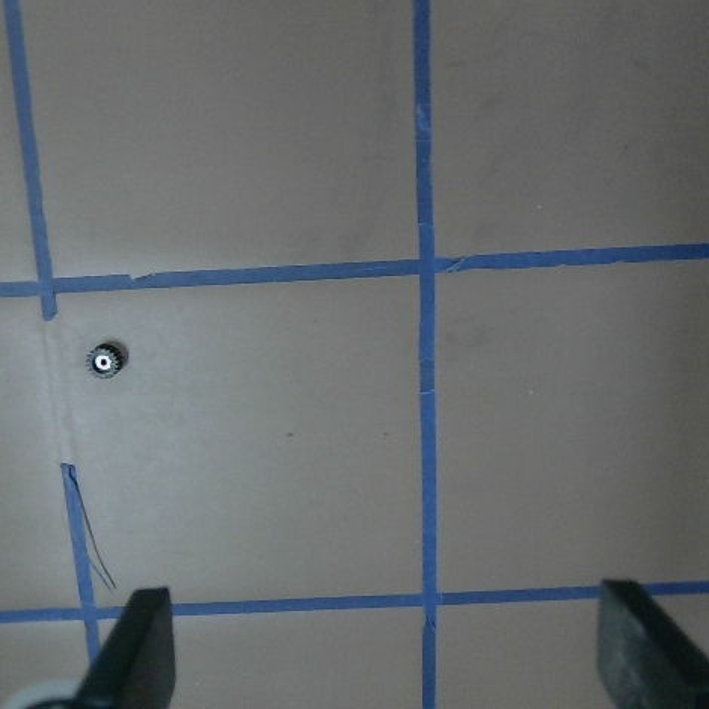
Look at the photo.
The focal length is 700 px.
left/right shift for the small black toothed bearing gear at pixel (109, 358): left: 156 mm
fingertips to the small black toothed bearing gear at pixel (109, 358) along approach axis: 301 mm
